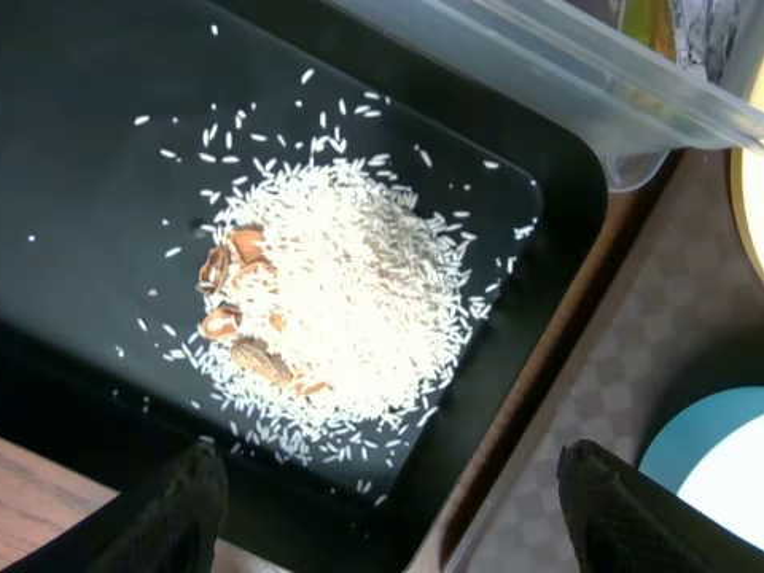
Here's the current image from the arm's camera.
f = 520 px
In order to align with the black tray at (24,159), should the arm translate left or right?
Left.
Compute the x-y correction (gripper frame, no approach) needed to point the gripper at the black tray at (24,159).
14.8 centimetres left, 2.7 centimetres up.
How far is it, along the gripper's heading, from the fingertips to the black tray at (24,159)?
Approximately 13.9 centimetres.
